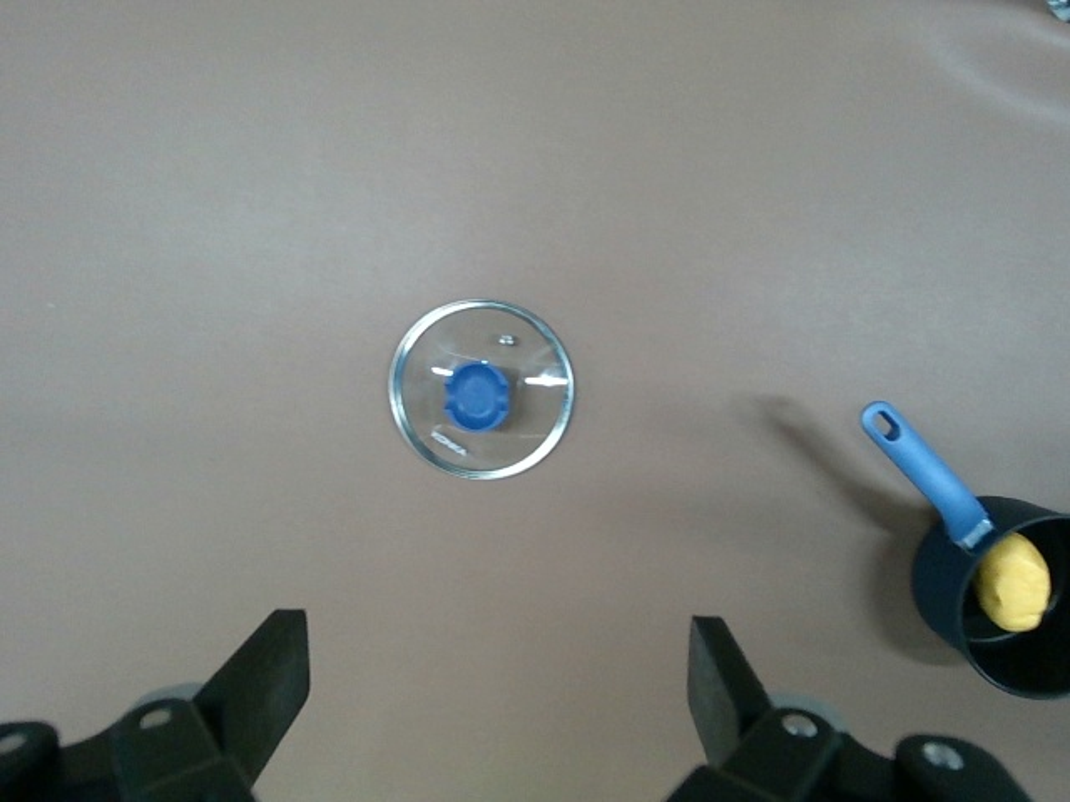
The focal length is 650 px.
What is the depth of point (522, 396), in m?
0.62
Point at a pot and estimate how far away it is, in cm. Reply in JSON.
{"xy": [957, 644], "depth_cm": 58.1}
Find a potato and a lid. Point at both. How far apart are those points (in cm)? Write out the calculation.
Potato: at (1012, 585), depth ≈ 56.1 cm
Lid: at (480, 386), depth ≈ 56.6 cm
Gap across the image ≈ 49.6 cm
Depth gap = 56.6 − 56.1 = 0.5 cm
Distance = √(gap across the image² + depth gap²) = √(49.6² + 0.5²) = 49.6 cm
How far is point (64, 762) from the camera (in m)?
0.10
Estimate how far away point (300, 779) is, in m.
0.67
